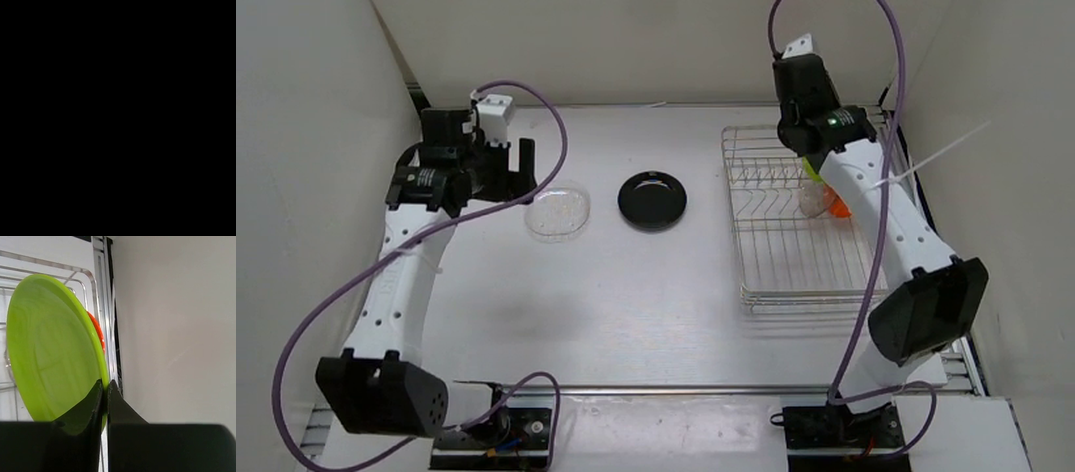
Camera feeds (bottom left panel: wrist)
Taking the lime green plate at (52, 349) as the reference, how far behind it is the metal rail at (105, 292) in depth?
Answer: Approx. 37.0 cm
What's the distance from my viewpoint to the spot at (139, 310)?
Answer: Approx. 55.0 cm
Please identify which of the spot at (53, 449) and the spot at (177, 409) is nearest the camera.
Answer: The spot at (53, 449)
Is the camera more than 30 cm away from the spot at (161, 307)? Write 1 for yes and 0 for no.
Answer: 1
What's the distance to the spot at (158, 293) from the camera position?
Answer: Approx. 50.4 cm
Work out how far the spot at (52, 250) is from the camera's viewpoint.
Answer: Approx. 45.0 cm
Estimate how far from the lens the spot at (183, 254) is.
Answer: Approx. 45.0 cm
